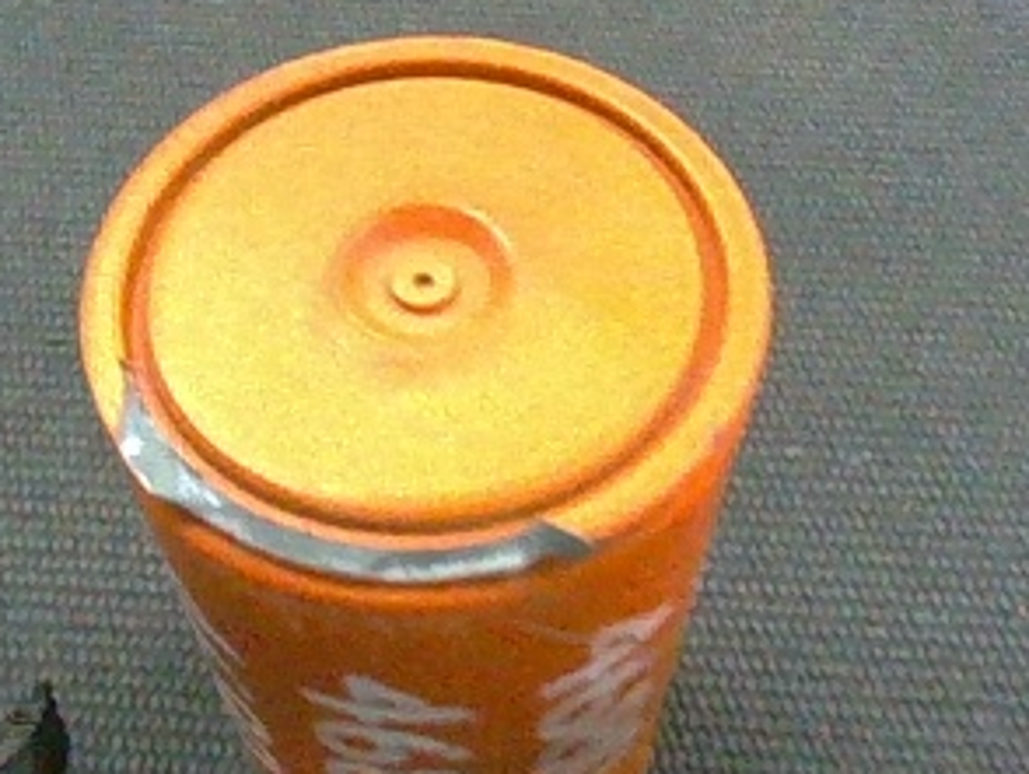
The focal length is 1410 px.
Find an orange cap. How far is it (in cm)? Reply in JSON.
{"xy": [428, 292], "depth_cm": 9.3}
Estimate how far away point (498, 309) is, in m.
0.093
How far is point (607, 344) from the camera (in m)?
0.091
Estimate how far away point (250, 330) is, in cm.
9.1
